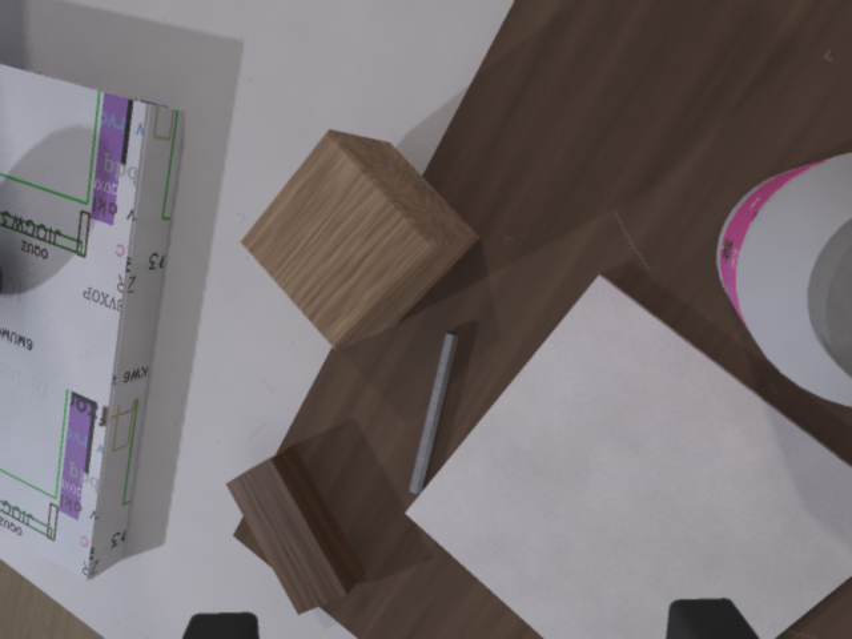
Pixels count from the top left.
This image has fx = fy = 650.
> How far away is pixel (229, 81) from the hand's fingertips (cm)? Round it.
20 centimeters
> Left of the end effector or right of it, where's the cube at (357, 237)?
left
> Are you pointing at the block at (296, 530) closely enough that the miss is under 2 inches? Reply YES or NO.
NO
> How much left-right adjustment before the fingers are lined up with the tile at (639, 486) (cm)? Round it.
right 6 centimeters
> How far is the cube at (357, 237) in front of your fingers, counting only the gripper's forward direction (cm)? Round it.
9 centimeters
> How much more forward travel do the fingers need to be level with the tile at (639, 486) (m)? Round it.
0.09 meters
